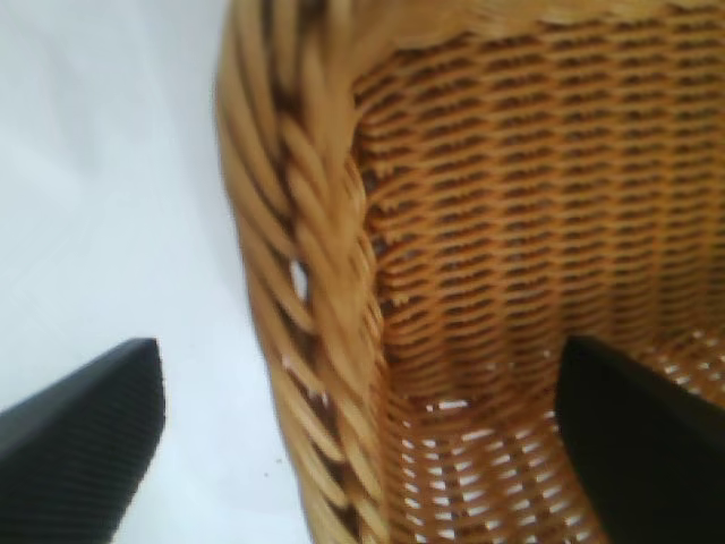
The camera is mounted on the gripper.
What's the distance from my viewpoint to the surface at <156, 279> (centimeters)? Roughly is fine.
18 centimeters
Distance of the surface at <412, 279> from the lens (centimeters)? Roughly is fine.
18 centimeters
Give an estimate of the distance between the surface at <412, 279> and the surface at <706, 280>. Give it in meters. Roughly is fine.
0.12 meters
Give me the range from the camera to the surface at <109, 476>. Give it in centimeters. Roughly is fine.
10 centimeters
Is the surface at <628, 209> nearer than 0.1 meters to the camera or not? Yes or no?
No
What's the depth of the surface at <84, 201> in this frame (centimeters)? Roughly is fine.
17 centimeters
